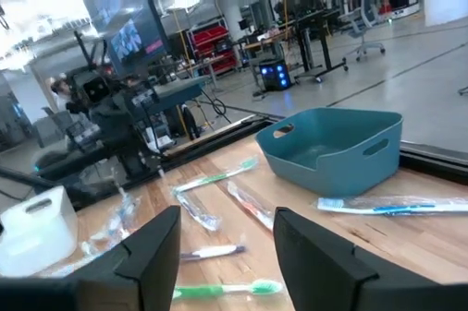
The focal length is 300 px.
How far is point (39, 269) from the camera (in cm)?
52.7
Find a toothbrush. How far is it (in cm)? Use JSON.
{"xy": [262, 287], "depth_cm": 30.9}
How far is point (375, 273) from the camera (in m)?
0.060
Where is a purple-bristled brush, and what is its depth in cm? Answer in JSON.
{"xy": [216, 250], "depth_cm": 40.0}
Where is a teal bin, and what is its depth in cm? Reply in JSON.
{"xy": [334, 166], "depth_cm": 36.9}
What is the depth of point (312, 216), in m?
0.401
